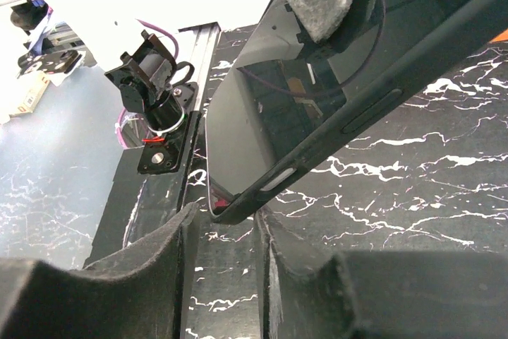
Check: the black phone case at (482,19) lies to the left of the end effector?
no

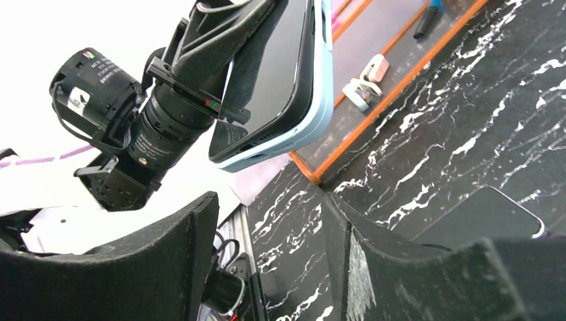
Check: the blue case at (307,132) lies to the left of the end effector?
no

